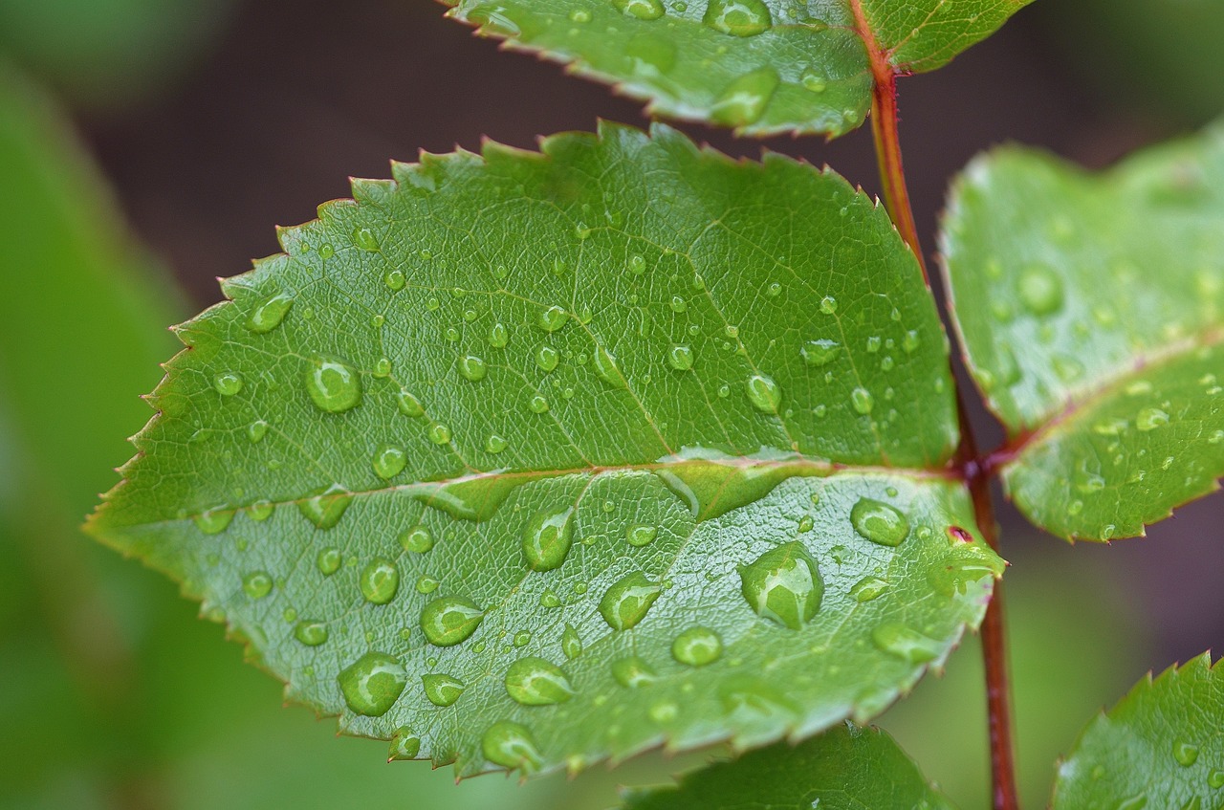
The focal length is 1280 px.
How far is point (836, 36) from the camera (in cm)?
7.6
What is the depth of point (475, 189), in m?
0.073
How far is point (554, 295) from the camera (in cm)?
7.3
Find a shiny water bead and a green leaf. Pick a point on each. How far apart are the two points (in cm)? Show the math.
Shiny water bead: pixel (783, 585), depth ≈ 7.1 cm
Green leaf: pixel (574, 455), depth ≈ 7.4 cm
Gap across the image ≈ 1.4 cm
Depth gap = 7.4 − 7.1 = 0.3 cm
Straight-line distance = √(gap across the image² + depth gap²) = √(1.4² + 0.3²) = 1.4 cm
